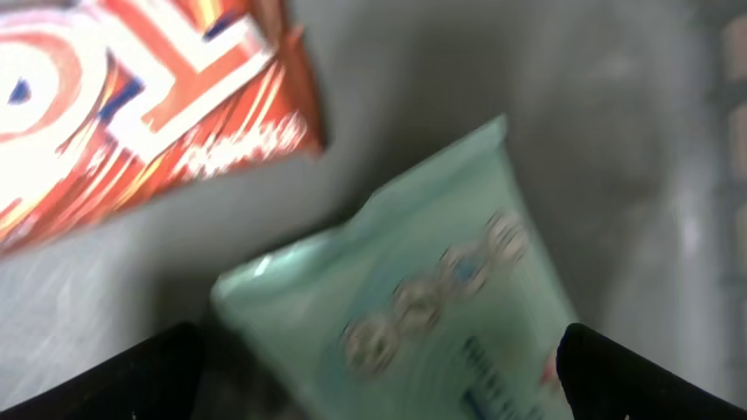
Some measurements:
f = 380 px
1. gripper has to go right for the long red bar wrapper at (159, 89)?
no
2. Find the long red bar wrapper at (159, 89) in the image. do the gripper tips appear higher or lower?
lower
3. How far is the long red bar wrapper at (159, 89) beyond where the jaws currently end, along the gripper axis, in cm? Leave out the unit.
0.5
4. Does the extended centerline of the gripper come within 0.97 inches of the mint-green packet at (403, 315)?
yes
